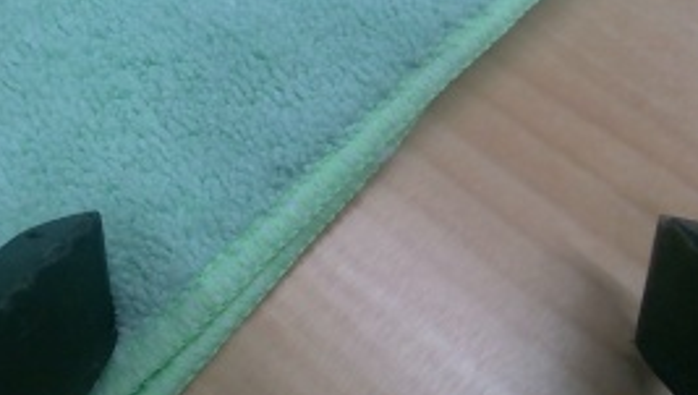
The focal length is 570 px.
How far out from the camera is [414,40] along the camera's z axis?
10.4 centimetres

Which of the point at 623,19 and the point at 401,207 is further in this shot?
the point at 623,19

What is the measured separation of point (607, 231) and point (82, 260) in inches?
3.62

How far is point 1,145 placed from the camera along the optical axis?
3.73 inches

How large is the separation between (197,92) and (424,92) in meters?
0.04

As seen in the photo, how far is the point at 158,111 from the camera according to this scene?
0.10 meters

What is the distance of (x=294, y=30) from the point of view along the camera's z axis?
10.5cm

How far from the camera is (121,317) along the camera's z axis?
0.08 m

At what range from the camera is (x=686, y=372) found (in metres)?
0.08

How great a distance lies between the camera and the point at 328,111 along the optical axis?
98 mm

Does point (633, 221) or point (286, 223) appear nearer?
point (286, 223)

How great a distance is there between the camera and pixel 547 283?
105 millimetres

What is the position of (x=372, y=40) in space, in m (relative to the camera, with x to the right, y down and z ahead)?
(0.004, -0.029, 0.104)

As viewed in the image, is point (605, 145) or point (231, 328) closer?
point (231, 328)

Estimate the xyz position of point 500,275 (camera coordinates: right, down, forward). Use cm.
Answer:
(2.8, 1.4, 10.5)

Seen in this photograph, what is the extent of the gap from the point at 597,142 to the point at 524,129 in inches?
0.59
